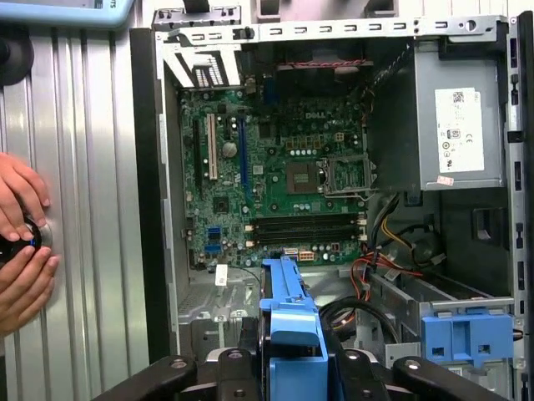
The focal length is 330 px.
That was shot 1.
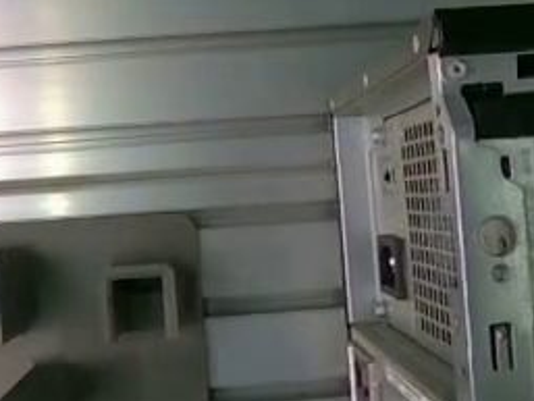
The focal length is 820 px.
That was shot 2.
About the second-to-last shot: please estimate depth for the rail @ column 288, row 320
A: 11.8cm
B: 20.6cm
A: 11.8cm

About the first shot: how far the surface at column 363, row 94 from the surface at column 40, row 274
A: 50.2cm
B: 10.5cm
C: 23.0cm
A: 50.2cm

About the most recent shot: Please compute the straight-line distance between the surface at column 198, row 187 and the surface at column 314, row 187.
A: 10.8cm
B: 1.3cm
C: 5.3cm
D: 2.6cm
C: 5.3cm

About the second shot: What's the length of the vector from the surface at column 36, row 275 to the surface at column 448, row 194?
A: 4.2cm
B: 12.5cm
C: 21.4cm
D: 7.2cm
C: 21.4cm

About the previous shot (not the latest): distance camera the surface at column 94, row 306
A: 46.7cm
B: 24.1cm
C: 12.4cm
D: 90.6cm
A: 46.7cm

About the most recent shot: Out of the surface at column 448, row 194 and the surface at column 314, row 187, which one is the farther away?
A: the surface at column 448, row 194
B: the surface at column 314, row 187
B: the surface at column 314, row 187

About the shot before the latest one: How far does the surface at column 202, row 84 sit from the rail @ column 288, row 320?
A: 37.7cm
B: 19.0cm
A: 37.7cm

